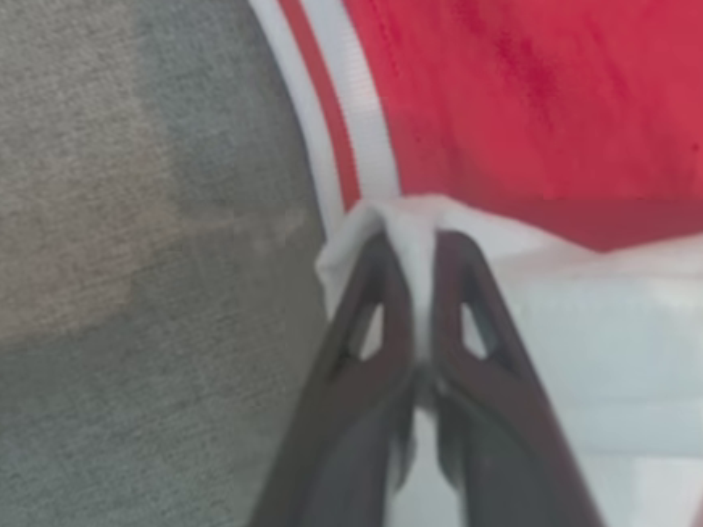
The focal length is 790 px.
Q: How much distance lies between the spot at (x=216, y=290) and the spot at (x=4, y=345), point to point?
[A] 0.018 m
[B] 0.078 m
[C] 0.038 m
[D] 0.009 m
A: [C]
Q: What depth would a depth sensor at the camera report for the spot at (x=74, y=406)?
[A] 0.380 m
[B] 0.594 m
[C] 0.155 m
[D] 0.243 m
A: [C]
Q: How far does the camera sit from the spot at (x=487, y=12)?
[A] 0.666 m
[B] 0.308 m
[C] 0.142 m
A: [C]
